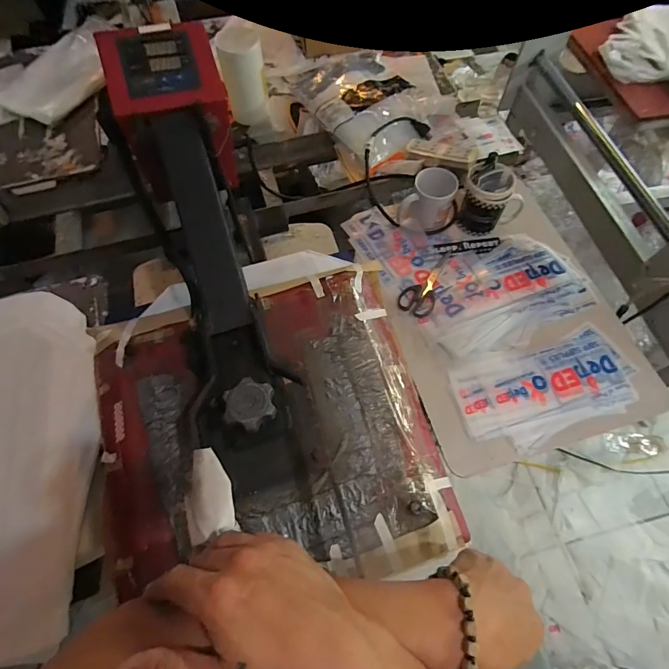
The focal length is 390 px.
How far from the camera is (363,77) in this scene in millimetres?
941

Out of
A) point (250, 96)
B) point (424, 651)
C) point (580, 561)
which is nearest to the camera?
point (424, 651)

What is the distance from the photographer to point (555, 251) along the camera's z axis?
2.511 ft

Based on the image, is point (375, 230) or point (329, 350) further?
point (375, 230)

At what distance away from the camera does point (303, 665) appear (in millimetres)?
215

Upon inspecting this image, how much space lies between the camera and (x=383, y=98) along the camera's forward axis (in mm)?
901

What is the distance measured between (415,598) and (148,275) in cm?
69.1

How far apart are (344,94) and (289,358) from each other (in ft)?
2.35

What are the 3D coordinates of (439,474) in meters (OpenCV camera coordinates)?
(0.123, 0.164, 0.456)

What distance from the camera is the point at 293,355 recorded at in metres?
0.48

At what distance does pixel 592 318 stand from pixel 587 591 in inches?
36.62

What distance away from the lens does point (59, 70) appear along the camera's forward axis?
3.102ft

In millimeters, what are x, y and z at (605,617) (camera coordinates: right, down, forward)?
(767, 803, 1100)

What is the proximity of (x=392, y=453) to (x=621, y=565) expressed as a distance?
1.19m

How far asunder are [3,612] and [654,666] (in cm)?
149.6

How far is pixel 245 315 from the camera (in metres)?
0.44

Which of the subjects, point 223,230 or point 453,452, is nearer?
point 223,230

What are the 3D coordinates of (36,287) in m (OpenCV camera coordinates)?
(-0.554, -0.087, 0.722)

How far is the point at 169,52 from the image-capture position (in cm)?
46.1

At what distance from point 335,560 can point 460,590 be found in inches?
6.68

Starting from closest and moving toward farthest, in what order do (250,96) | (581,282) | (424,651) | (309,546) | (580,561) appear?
(424,651) < (309,546) < (581,282) < (250,96) < (580,561)

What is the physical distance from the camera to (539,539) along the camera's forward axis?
1.20 m

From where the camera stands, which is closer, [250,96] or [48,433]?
[48,433]
